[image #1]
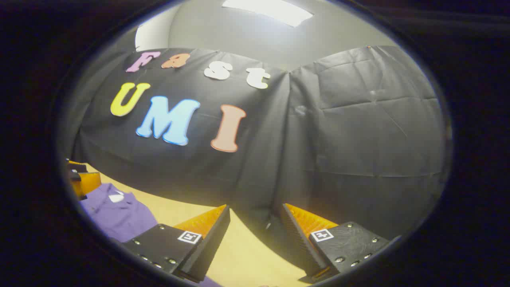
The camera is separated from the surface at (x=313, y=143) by 26.1 inches.
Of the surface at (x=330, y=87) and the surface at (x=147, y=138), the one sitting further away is the surface at (x=330, y=87).
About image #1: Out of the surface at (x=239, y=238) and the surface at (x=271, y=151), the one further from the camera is the surface at (x=271, y=151).
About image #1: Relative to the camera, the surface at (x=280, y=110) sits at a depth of 34.5 inches.
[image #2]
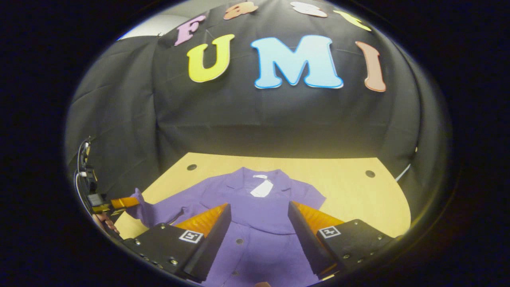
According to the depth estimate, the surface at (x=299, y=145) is 21.1 inches from the camera.
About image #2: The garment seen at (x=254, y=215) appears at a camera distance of 10.8 inches.
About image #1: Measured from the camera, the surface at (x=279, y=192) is 28.4 inches away.
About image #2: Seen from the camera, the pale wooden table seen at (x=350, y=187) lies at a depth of 12.9 inches.
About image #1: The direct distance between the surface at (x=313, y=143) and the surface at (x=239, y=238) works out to 25.2 inches.
